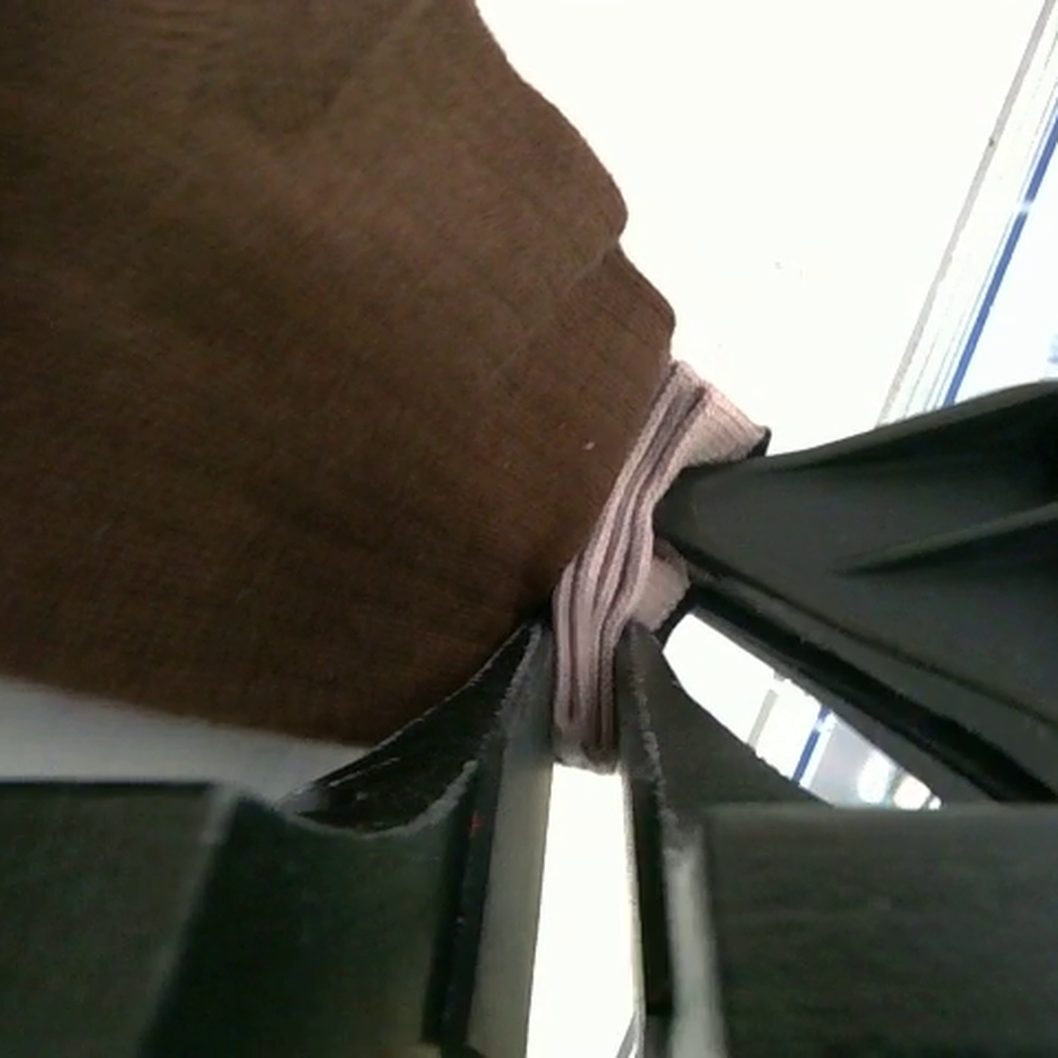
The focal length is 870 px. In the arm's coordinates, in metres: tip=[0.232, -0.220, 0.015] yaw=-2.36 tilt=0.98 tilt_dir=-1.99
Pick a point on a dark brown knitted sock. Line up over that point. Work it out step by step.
Dark brown knitted sock: pixel (294, 340)
Where the gripper would land: (586, 637)
Gap right in the image ~ -0.041 m
Gap up in the image ~ 0.064 m
Image right, in the arm's axes = (cos(yaw), sin(yaw)) = (cos(-2.36), sin(-2.36)) = (-0.710, -0.704)
Image up, in the arm's axes = (-sin(yaw), cos(yaw)) = (0.704, -0.710)
Move = gap right * image right + gap up * image up = -0.041 * (-0.710, -0.704) + 0.064 * (0.704, -0.710) = (0.074, -0.017) m
New position = tip + move = (0.232, -0.220) + (0.074, -0.017) = (0.306, -0.237) m
Distance to move = sqrt(0.074**2 + (-0.017)**2) = 0.076 m
Lined up before the move (within 0.02 m)? 0.076 >= 0.02, so no
